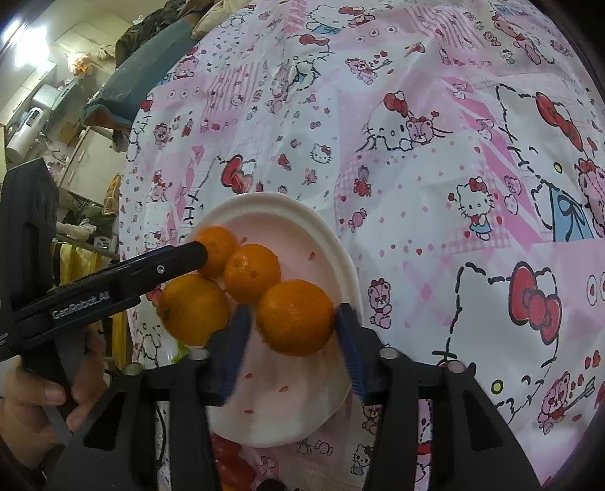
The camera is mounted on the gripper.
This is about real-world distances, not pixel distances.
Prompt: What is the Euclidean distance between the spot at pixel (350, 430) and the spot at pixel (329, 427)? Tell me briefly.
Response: Estimated: 15 mm.

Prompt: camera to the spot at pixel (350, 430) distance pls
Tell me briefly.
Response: It's roughly 115 mm from the lens.

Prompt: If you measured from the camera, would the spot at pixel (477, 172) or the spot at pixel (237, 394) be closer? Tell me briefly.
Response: Should be the spot at pixel (477, 172).

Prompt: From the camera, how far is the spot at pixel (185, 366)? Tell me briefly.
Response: Close to 67 mm.

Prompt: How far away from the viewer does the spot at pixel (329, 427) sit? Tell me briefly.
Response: Somewhere near 122 mm.

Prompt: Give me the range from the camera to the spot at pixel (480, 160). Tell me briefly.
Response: Around 106 mm.

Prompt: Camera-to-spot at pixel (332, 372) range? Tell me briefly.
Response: It's roughly 125 mm from the lens.

